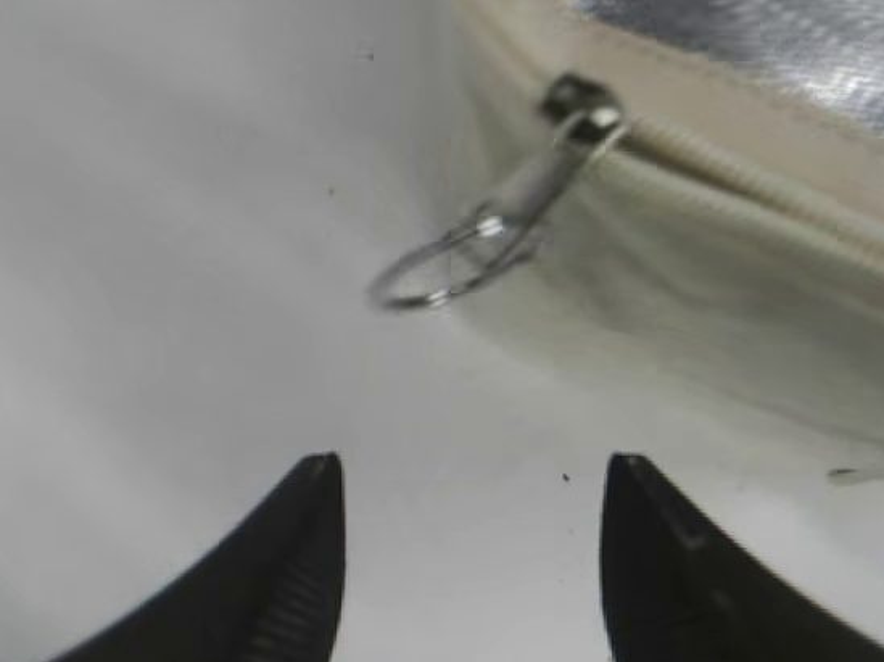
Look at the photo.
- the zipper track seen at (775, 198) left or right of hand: Right
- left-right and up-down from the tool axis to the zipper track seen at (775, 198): 4.1 centimetres right, then 4.9 centimetres up
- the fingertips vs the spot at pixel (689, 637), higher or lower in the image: Higher
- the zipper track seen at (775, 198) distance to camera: 10.8 centimetres
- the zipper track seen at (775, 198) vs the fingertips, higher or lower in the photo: Higher
